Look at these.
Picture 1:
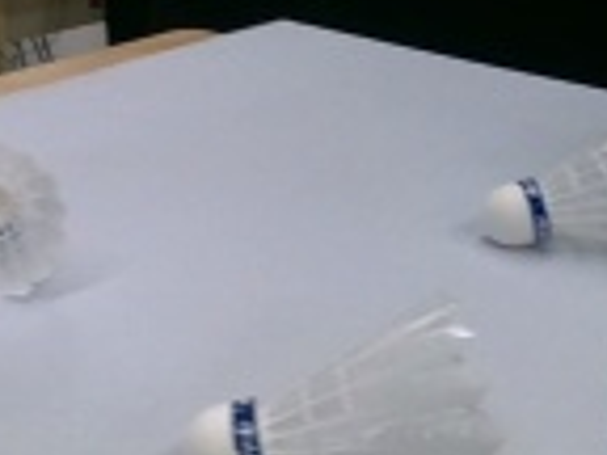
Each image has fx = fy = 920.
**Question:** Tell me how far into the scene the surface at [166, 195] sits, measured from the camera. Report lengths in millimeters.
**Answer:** 433 mm

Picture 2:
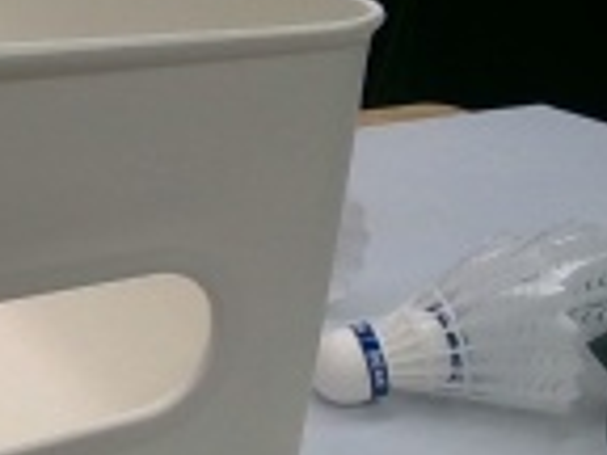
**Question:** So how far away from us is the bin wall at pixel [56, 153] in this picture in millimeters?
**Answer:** 122 mm

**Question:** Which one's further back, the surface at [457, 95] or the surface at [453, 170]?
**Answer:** The surface at [457, 95]

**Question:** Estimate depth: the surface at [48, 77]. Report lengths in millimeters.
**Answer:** 116 mm

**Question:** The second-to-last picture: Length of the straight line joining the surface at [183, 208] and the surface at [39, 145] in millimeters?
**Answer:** 114 mm

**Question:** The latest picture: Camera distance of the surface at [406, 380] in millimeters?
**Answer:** 322 mm

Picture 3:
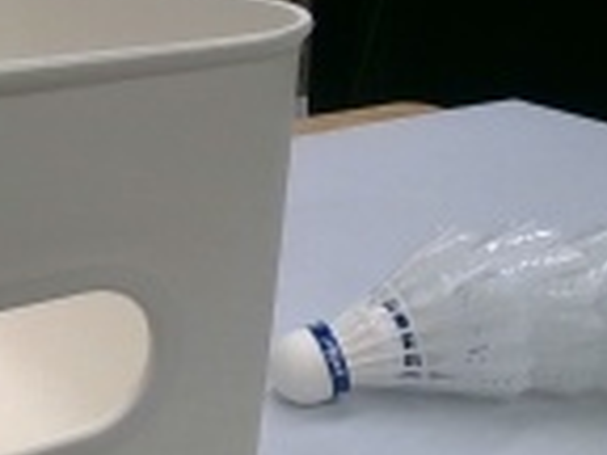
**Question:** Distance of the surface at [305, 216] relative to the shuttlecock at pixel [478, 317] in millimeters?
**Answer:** 194 mm

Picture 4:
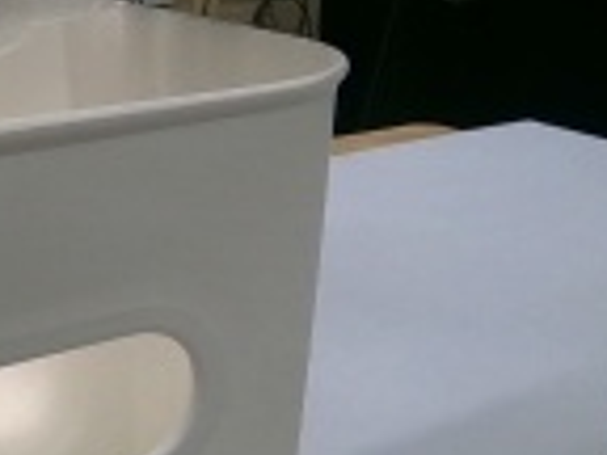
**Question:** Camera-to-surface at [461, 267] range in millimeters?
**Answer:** 485 mm

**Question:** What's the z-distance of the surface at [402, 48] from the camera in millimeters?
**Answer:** 1619 mm

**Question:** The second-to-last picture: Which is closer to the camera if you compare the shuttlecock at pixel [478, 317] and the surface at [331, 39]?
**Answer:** The shuttlecock at pixel [478, 317]

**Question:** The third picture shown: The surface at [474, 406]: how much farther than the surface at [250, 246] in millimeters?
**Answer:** 172 mm

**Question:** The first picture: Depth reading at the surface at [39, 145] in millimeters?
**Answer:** 484 mm

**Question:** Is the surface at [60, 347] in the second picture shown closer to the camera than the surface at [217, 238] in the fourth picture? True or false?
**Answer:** False

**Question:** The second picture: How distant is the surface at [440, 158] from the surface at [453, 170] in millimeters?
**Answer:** 26 mm

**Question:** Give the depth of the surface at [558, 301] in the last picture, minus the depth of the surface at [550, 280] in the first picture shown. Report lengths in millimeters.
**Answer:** 70 mm

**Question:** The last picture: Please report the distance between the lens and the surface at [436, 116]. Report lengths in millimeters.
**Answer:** 1650 mm

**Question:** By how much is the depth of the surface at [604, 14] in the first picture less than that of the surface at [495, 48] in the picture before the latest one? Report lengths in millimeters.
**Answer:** 462 mm

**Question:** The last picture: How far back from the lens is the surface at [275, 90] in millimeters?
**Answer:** 148 mm

